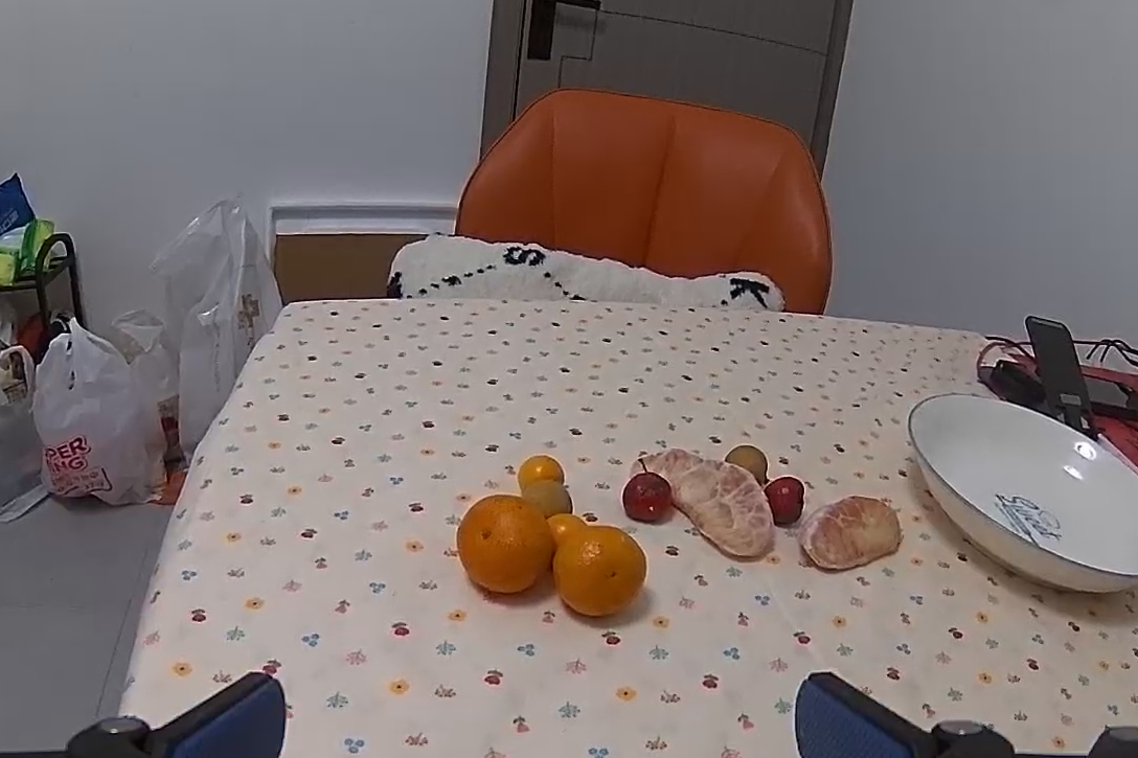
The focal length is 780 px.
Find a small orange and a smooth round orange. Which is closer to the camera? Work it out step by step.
Small orange: pixel (539, 468), depth ≈ 39.9 cm
Smooth round orange: pixel (503, 538), depth ≈ 32.9 cm
Depths: 32.9 < 39.9
Closer to the camera: smooth round orange
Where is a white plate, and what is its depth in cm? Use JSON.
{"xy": [1050, 501], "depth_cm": 45.4}
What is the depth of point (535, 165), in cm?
94.0
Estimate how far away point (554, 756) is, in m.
0.273
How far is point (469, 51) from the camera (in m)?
1.555
